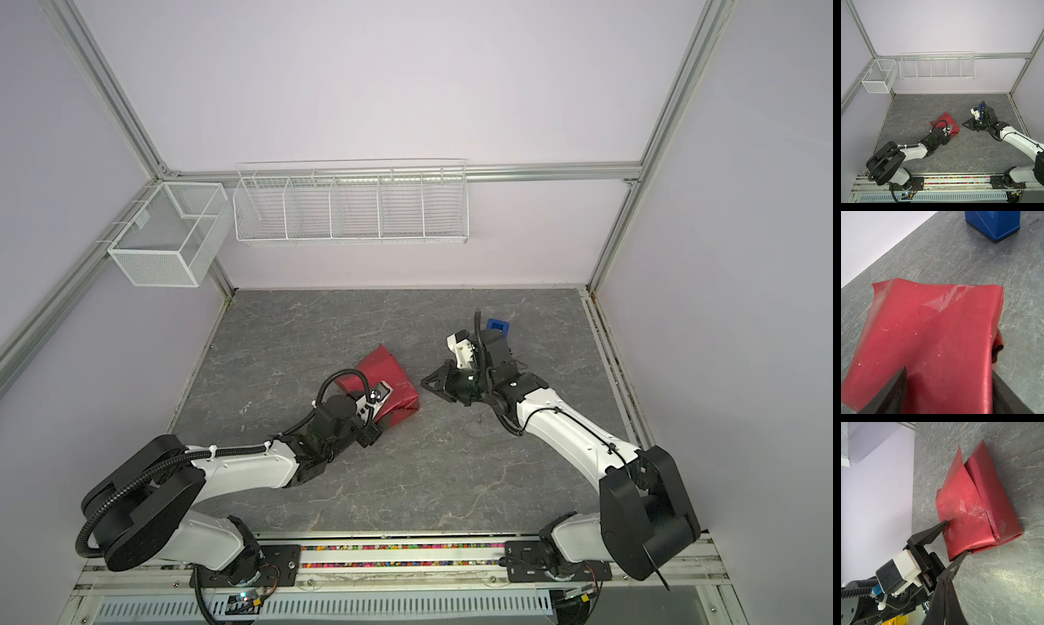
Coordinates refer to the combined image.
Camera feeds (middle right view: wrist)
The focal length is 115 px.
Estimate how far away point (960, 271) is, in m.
0.252
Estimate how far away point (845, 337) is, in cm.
26.7
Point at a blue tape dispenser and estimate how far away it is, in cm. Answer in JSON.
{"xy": [993, 223], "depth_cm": 24.0}
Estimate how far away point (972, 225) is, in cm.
31.9
